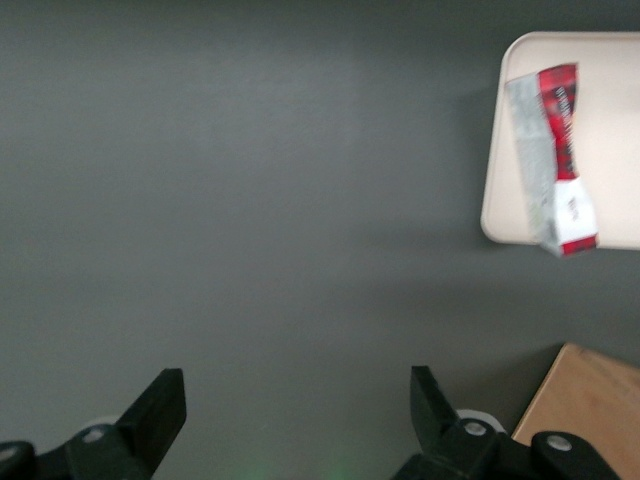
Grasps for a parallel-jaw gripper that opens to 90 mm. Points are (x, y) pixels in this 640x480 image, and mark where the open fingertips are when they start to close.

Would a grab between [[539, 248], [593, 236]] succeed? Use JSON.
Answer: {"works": false, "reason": "off_balance"}

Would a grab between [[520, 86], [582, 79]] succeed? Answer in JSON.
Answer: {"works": false, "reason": "off_balance"}

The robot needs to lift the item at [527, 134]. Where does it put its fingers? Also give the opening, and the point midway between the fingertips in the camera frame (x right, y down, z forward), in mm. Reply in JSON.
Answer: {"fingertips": [[522, 166], [591, 174]], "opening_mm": 80, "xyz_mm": [278, -89, 458]}

